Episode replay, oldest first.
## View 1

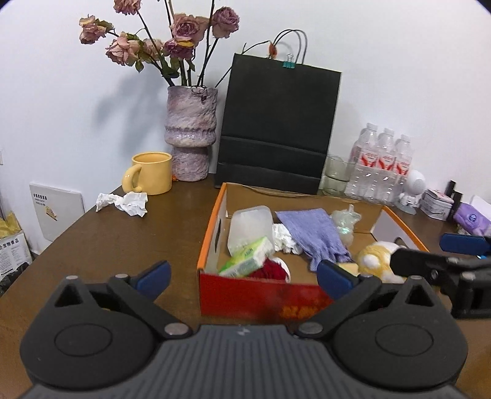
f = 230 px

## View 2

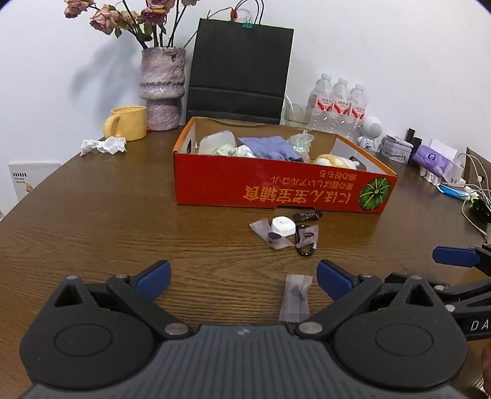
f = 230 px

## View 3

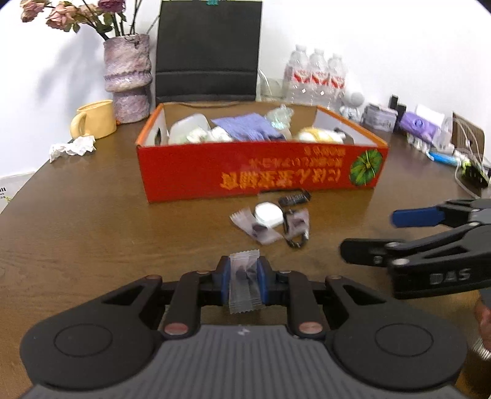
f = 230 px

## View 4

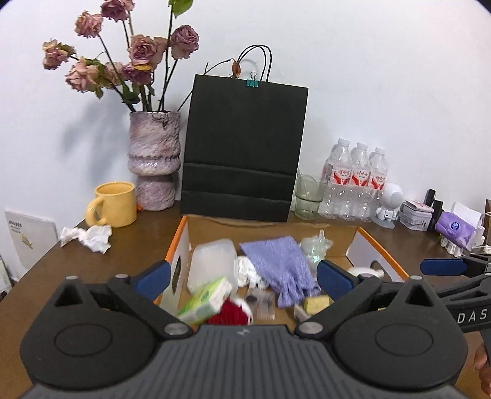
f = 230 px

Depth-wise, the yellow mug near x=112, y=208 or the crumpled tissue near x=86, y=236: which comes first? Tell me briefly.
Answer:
Looks like the crumpled tissue.
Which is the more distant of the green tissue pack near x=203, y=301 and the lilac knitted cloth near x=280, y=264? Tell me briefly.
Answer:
Probably the lilac knitted cloth.
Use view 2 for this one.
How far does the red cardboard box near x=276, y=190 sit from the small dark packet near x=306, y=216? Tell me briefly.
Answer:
~2.1 inches
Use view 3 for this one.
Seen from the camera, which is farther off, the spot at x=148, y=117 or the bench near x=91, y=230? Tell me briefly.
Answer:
The farther one is the spot at x=148, y=117.
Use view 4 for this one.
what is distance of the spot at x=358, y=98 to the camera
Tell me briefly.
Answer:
About 21.5 inches.
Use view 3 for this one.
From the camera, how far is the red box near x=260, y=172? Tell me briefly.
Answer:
Its depth is about 10.2 inches.
